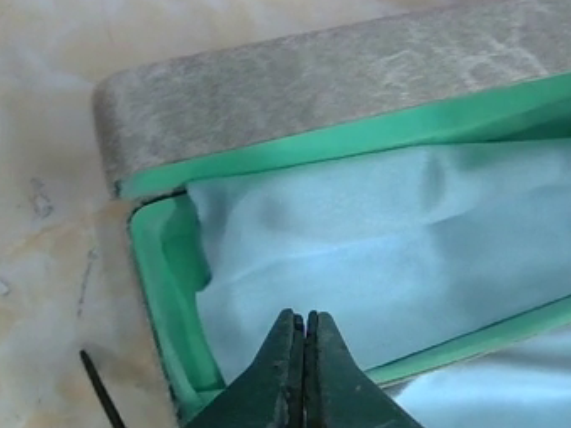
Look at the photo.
Approach-axis distance from fingertips to the case lid, please. In centimetres, please. No need to be exact.
Answer:
1 centimeter in the pointing direction.
